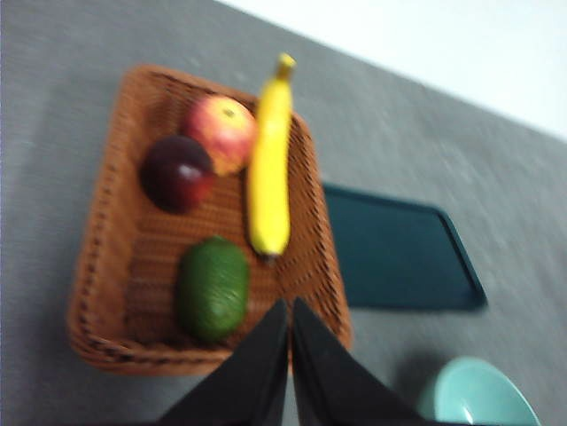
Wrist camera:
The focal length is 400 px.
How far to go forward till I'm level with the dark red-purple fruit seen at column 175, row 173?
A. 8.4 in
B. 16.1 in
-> A
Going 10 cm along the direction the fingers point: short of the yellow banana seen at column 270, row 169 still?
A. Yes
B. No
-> A
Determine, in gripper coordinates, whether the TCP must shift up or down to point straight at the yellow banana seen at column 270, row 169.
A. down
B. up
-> A
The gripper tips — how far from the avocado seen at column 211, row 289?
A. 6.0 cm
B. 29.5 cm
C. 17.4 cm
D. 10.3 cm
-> C
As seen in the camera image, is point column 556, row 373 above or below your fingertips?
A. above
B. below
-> B
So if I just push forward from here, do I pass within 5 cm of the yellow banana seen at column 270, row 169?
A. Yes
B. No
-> A
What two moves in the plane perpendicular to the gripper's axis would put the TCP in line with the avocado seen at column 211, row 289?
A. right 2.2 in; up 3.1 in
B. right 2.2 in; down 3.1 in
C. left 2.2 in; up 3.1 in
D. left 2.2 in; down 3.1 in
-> D
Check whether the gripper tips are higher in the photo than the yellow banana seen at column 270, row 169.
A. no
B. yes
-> A
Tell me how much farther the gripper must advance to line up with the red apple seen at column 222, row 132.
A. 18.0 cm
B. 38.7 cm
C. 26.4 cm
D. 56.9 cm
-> C
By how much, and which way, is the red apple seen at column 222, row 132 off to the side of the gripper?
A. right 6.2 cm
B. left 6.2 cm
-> B
